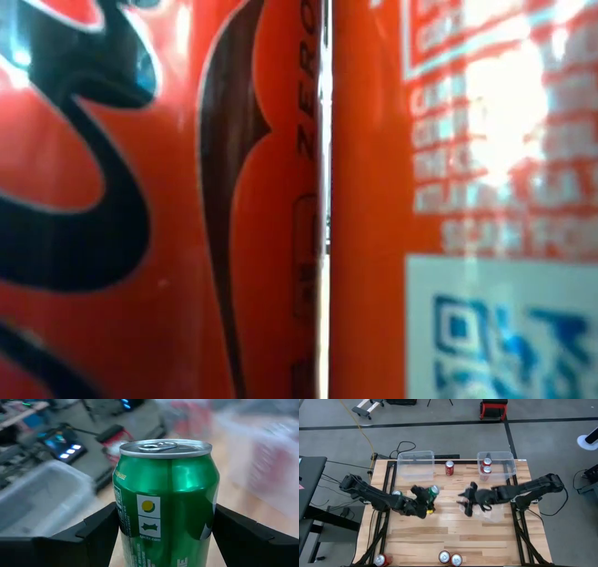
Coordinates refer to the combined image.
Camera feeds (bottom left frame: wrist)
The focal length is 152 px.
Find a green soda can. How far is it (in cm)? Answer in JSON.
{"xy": [166, 497], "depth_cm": 6.9}
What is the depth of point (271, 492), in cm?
29.9
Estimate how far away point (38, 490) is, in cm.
33.3
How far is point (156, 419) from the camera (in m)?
2.733
